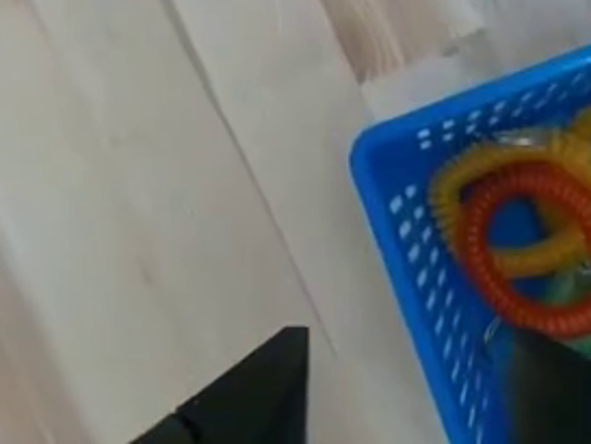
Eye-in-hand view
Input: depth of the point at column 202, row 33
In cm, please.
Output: 23.4
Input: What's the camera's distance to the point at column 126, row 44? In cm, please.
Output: 23.9
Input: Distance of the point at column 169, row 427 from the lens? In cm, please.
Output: 7.1
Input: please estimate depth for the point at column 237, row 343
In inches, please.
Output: 9.7
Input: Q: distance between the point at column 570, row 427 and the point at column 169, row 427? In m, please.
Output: 0.045
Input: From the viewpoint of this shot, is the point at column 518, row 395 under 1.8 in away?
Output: no
